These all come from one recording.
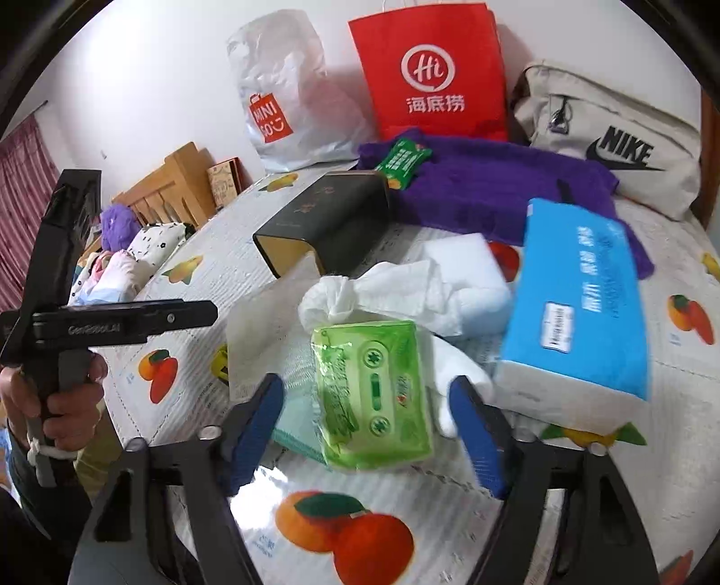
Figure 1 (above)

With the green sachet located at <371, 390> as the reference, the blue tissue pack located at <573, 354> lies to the right in the picture.
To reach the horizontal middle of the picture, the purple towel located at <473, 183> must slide left.
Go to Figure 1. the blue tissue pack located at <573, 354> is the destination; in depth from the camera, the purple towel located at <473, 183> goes closer
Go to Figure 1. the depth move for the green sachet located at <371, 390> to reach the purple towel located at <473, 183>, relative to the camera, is farther
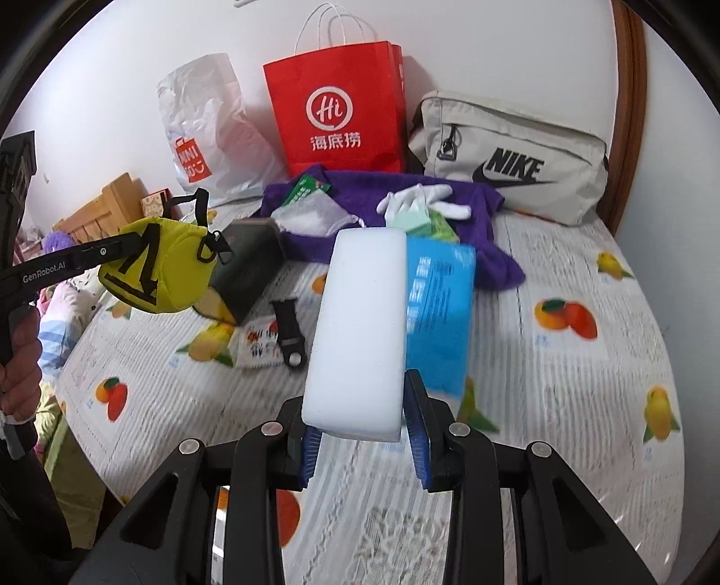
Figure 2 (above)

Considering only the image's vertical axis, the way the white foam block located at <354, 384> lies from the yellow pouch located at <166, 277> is down.
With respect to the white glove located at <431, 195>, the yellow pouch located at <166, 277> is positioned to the left in the frame.
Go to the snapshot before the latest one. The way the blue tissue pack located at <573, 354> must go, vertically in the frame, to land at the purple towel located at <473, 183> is up.
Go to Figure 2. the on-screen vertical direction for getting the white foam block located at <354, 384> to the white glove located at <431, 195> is up
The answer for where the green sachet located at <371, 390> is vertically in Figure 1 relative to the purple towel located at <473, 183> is down.
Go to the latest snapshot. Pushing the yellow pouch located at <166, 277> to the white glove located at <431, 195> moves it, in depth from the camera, farther
